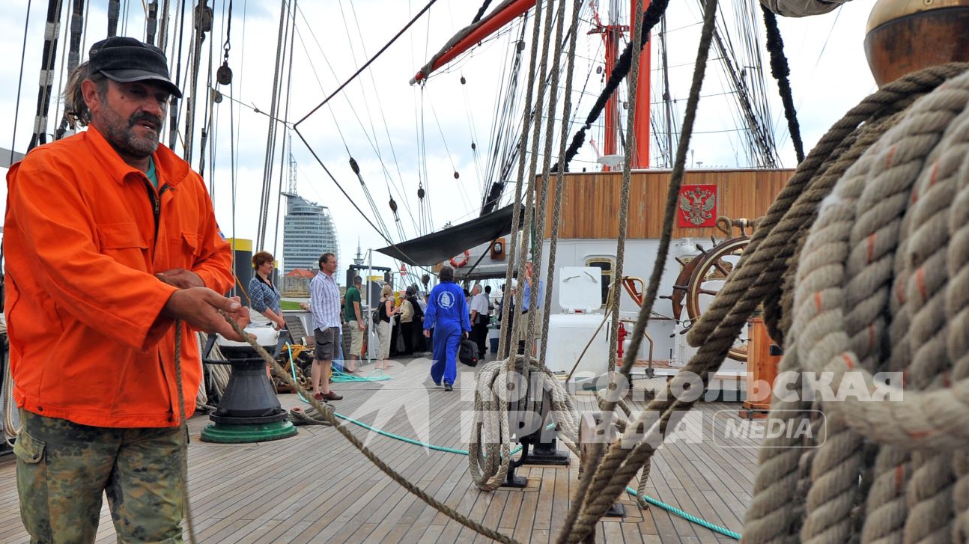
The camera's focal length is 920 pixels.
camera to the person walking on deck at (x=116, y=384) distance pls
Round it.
2.2 m
